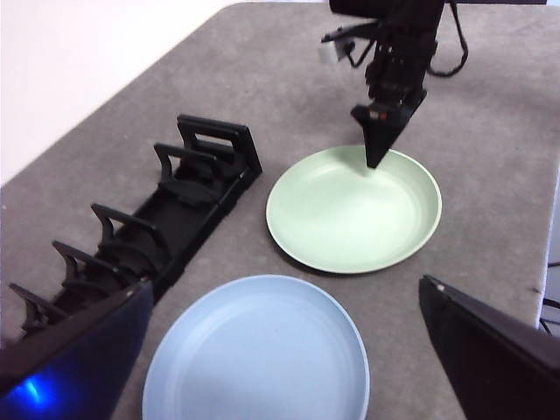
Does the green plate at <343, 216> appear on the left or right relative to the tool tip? right
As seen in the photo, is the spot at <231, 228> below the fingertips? no
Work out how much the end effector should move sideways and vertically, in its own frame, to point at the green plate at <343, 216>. 6.8 cm to the right, 10.1 cm down
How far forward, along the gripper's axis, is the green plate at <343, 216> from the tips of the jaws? 32.8 cm
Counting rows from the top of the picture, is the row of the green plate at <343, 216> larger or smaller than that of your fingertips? smaller
